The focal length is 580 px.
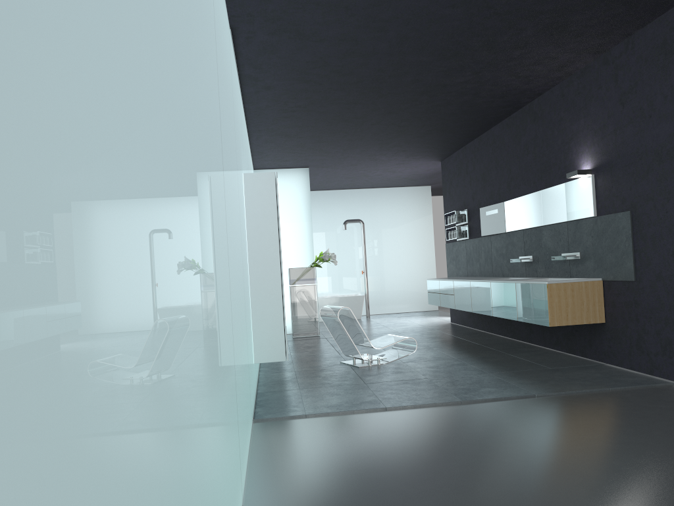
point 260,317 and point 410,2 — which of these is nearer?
point 410,2

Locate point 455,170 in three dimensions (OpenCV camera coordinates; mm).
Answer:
(2581, -2068, 12750)

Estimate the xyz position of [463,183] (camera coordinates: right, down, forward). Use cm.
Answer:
(266, -172, 1224)

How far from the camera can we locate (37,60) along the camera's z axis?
673mm

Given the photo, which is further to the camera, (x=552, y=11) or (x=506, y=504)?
(x=552, y=11)

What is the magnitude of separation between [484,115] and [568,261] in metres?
2.97

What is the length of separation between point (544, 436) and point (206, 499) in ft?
11.2

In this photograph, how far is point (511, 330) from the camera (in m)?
10.2

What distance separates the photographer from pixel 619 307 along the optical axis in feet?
23.0

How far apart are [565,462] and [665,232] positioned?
130 inches

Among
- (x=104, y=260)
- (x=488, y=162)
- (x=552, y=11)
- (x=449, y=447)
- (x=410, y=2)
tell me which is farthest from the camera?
(x=488, y=162)

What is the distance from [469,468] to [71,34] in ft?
12.5

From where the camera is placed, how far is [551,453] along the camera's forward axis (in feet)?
13.7

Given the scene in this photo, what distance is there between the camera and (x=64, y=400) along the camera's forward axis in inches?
27.4

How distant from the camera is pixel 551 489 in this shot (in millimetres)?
3517

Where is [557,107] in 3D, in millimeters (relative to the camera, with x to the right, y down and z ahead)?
(3093, -2218, 8199)

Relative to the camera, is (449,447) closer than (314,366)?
Yes

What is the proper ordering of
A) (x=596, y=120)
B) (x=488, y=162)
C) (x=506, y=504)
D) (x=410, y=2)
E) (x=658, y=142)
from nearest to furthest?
(x=506, y=504) → (x=410, y=2) → (x=658, y=142) → (x=596, y=120) → (x=488, y=162)

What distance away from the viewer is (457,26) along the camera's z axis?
5939 mm

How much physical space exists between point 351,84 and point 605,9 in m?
3.09

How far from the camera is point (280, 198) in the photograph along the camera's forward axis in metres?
13.3

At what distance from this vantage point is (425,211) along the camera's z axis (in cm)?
1760

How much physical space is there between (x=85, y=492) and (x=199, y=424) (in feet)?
3.68
